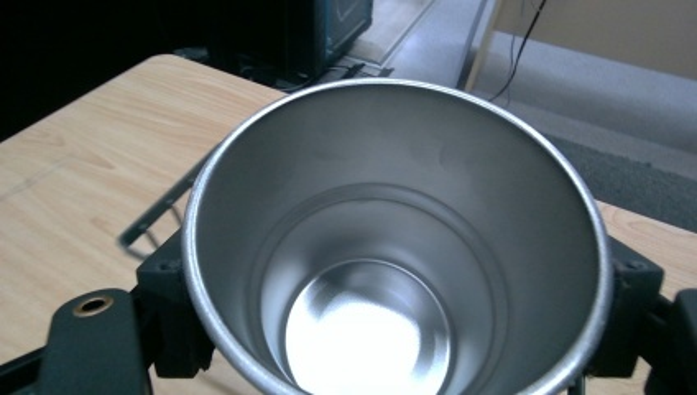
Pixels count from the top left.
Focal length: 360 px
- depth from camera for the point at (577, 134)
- around 1430 mm
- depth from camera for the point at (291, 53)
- around 1447 mm
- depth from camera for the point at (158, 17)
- around 1260 mm
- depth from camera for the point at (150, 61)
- around 484 mm
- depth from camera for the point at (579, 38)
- around 1112 mm
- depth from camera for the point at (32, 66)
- around 962 mm
